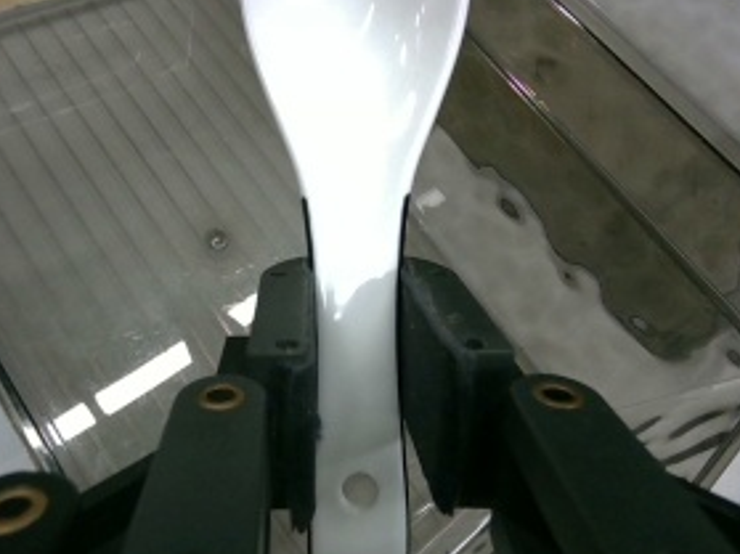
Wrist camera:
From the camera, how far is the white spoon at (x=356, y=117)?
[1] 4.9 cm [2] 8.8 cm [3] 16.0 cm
[2] 8.8 cm
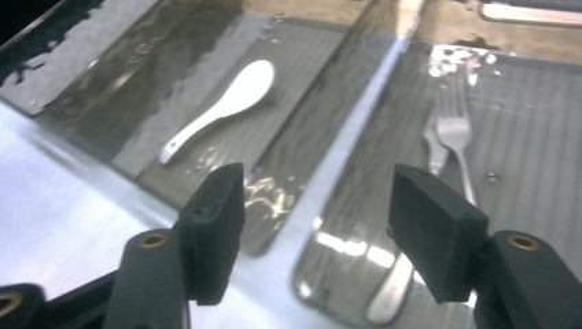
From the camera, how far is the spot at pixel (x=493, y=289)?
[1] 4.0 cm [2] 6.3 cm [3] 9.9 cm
[2] 6.3 cm
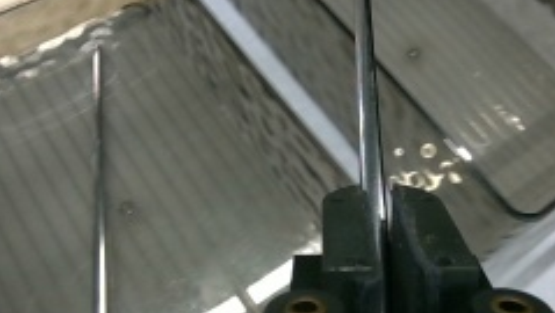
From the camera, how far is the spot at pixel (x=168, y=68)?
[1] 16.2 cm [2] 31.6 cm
[2] 31.6 cm
